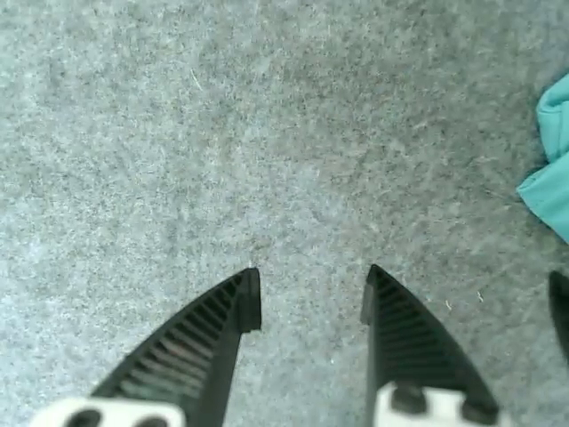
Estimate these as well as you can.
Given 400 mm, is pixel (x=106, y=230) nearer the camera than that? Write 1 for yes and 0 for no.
1
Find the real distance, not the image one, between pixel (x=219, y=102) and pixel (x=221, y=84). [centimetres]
0.8 cm
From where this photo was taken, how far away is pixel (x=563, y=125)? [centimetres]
16.7 cm
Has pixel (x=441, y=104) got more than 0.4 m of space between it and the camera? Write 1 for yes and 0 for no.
0
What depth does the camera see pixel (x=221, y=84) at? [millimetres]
171 mm
